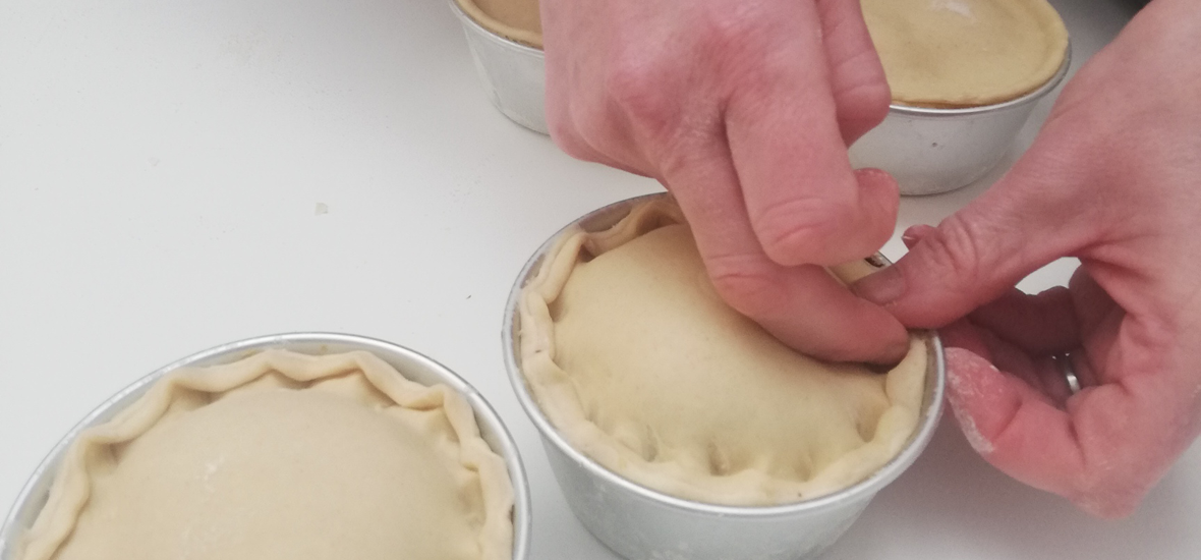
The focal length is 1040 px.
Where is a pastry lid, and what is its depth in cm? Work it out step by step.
Position in the image: (682, 504)
Opposite edges: (502, 331), (909, 464)
Size in pixels = √((909 − 502)² + (464 − 331)²) = 428 px
Real size ≈ 10.6 cm
Depth = focal length × real size ÷ size in pixels = 1040 × 10.6 ÷ 428 = 25.8 cm
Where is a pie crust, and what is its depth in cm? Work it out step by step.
Position in the image: (695, 375)
Opposite edges: (522, 292), (887, 461)
Size in pixels = √((887 − 522)² + (461 − 292)²) = 402 px
Real size ≈ 10.2 cm
Depth = focal length × real size ÷ size in pixels = 1040 × 10.2 ÷ 402 = 26.4 cm
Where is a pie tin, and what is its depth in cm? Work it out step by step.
Position in the image: (948, 140)
Opposite edges: (852, 166), (1066, 74)
Size in pixels = √((1066 − 852)² + (166 − 74)²) = 233 px
Real size ≈ 8.2 cm
Depth = focal length × real size ÷ size in pixels = 1040 × 8.2 ÷ 233 = 36.6 cm
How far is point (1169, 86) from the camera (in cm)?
25.7
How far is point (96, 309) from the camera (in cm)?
34.5
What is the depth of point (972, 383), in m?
0.271
